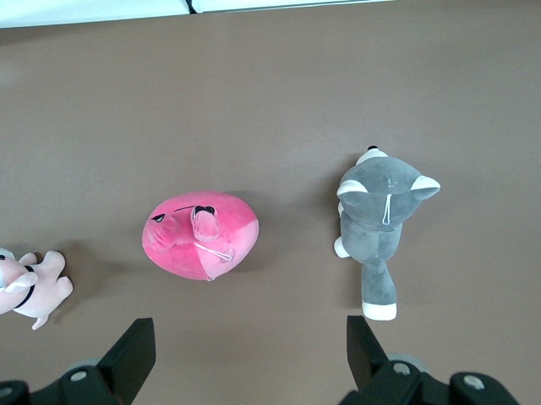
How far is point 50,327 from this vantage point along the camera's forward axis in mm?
658

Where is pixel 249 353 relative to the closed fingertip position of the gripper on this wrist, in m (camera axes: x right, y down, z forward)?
(-0.034, 0.234, 0.477)

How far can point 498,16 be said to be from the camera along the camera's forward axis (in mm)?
573

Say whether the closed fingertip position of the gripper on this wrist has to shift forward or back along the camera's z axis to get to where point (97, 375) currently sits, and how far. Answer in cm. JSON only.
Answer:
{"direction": "back", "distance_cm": 5.9}

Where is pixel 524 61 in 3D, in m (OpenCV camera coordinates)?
(0.447, -0.254, 0.576)

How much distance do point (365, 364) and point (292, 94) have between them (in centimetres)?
54.8

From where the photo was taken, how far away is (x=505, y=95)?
1.907ft

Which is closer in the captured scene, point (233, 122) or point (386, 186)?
point (386, 186)

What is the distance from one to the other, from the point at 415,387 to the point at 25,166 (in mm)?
764

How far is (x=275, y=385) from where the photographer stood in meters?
0.643

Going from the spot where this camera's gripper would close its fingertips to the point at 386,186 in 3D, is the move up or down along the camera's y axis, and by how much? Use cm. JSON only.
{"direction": "up", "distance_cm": 8.4}

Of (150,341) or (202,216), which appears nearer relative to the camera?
(150,341)

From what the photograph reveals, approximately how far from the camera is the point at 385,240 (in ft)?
1.694

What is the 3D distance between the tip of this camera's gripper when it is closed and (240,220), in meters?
0.350

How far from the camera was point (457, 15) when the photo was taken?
576mm

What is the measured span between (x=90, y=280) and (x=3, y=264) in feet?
0.509

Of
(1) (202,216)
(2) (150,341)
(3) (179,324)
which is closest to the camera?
(2) (150,341)

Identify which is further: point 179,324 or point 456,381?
point 179,324

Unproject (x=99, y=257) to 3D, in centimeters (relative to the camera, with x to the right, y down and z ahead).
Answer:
(-34.2, 10.7, 64.2)

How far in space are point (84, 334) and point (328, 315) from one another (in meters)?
0.492

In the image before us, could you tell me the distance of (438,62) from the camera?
0.583 meters

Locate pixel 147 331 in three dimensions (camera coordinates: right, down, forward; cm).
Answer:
(-5.4, 5.5, 14.0)

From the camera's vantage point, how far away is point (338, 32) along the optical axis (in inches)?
23.16

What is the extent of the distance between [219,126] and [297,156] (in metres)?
0.157

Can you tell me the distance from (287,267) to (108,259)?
0.353 m

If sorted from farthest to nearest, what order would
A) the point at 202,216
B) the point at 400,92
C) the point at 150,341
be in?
1. the point at 400,92
2. the point at 202,216
3. the point at 150,341

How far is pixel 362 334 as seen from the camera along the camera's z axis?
12.7 cm
